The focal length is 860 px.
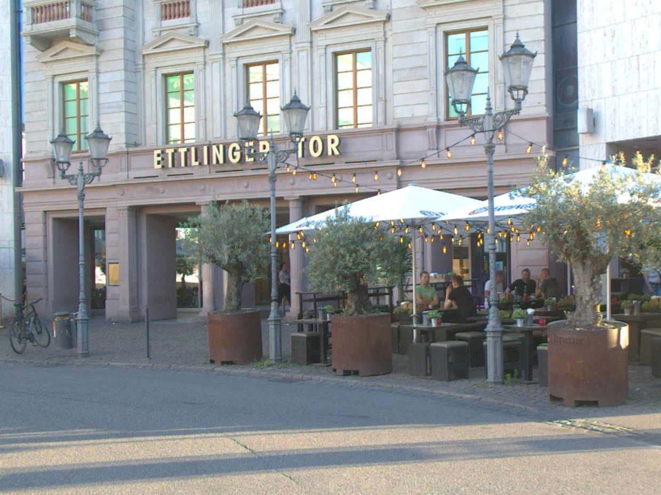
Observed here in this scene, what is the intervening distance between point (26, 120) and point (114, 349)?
12.3 meters

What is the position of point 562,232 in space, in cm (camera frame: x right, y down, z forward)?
(277, -17, 1014)

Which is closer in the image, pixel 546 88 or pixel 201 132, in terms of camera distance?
pixel 546 88

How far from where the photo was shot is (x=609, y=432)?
808 cm

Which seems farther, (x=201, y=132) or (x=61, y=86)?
(x=61, y=86)

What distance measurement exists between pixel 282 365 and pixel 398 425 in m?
6.47

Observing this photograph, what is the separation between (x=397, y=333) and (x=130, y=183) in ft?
41.0

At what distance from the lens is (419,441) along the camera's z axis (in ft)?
25.0

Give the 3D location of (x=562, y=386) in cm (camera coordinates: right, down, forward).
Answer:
(275, 157, 1005)

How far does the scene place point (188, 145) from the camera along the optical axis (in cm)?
2521

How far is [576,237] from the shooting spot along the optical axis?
9.74 m

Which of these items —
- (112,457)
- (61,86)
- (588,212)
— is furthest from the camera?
(61,86)

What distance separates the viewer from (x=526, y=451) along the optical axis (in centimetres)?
713

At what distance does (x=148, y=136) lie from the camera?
2682 centimetres

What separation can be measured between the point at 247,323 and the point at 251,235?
149cm

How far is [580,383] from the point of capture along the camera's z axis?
9.85 meters

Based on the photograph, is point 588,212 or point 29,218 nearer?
point 588,212

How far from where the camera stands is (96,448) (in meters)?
7.73

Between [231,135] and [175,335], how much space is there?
6908 millimetres

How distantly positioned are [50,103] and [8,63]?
98.0 inches

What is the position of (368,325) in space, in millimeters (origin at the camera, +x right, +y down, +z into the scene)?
(584, 1160, 13297)

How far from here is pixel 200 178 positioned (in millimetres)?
24865

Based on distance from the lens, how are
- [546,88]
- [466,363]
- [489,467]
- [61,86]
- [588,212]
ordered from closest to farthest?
1. [489,467]
2. [588,212]
3. [466,363]
4. [546,88]
5. [61,86]
